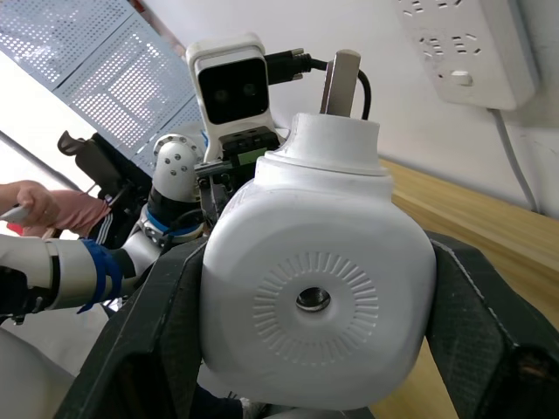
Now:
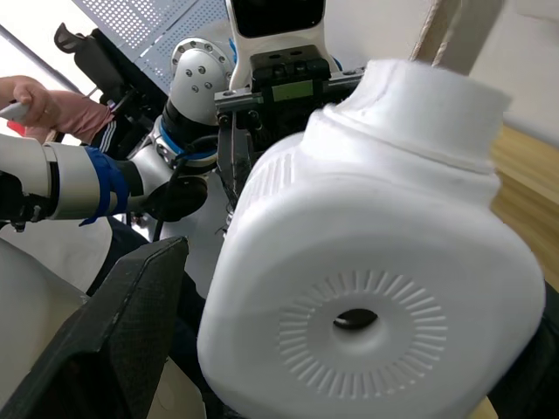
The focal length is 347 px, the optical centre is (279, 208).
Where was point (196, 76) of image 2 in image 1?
[173, 162]
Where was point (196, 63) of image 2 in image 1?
[173, 152]
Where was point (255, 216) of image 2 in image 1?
moved
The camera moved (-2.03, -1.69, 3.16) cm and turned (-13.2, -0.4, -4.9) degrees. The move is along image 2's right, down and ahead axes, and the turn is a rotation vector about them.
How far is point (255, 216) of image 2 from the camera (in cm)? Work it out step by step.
Same point in image 1: it moved, so can't triangulate
Estimated depth ≈ 6.4 cm
